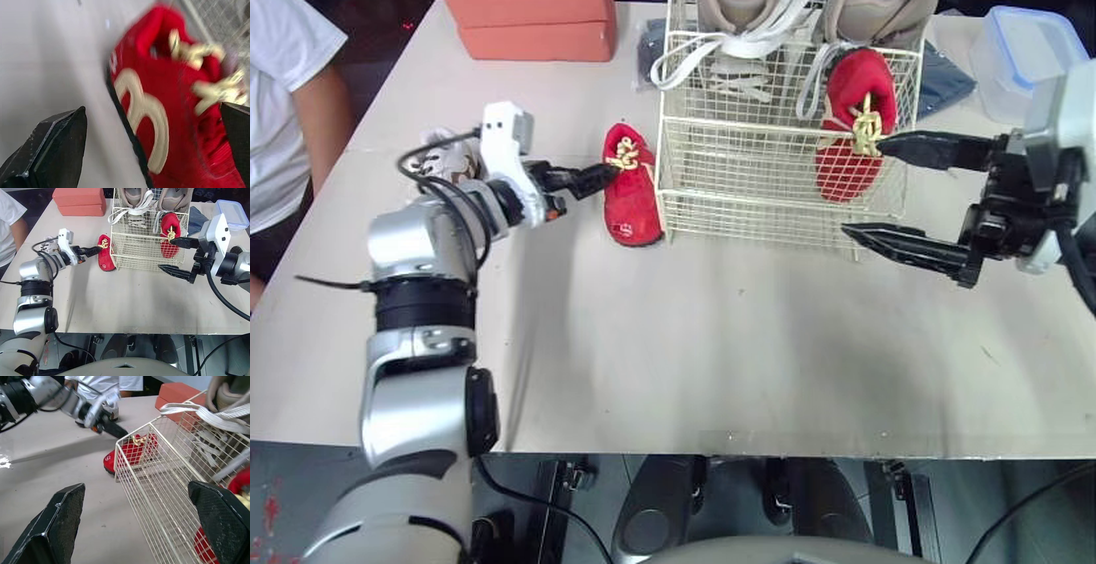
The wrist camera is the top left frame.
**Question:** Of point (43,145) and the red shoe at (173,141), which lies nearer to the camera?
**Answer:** Point (43,145).

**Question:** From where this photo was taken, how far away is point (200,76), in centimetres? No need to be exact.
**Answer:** 12 centimetres.

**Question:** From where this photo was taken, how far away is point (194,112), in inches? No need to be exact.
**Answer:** 4 inches.

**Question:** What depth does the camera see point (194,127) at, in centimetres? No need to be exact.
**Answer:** 11 centimetres.

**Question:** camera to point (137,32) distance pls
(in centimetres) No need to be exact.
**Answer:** 15 centimetres.

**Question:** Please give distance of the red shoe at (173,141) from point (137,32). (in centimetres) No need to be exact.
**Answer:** 9 centimetres.

